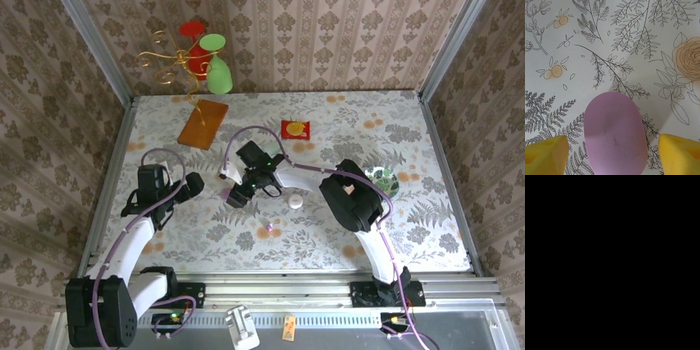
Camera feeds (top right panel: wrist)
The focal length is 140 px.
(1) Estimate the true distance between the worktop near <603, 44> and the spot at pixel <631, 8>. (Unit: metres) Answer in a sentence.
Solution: Between the worktop near <603, 44> and the spot at pixel <631, 8>, the distance is 0.046 metres.
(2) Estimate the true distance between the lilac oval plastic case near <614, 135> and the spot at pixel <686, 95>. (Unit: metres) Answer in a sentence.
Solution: Between the lilac oval plastic case near <614, 135> and the spot at pixel <686, 95>, the distance is 0.068 metres.
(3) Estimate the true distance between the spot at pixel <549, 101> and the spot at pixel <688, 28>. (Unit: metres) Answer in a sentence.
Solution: Between the spot at pixel <549, 101> and the spot at pixel <688, 28>, the distance is 0.144 metres.
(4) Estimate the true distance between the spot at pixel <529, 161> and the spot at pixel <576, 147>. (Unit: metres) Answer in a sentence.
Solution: Between the spot at pixel <529, 161> and the spot at pixel <576, 147>, the distance is 0.051 metres.
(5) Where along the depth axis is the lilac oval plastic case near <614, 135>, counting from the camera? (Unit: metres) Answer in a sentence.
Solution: The distance from the camera to the lilac oval plastic case near <614, 135> is 0.089 metres.
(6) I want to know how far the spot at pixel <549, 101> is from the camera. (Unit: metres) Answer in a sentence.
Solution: Relative to the camera, the spot at pixel <549, 101> sits at a depth of 0.134 metres.
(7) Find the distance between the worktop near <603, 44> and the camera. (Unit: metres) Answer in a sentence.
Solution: The worktop near <603, 44> has a depth from the camera of 0.138 metres.
